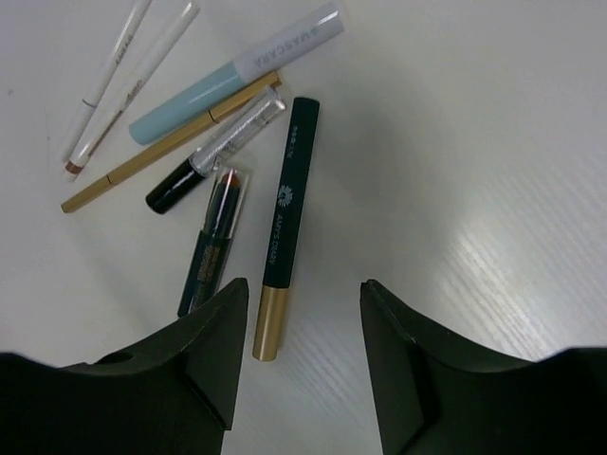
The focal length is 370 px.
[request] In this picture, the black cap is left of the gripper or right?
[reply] Left, judging by the image.
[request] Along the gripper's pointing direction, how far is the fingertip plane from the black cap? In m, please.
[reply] Around 0.069 metres forward.
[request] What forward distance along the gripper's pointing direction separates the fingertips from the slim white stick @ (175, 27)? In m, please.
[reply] 0.134 metres or so.
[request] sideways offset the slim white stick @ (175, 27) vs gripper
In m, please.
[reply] About 0.069 metres left, I think.
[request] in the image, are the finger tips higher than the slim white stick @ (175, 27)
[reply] No.
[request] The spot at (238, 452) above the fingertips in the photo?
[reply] No.
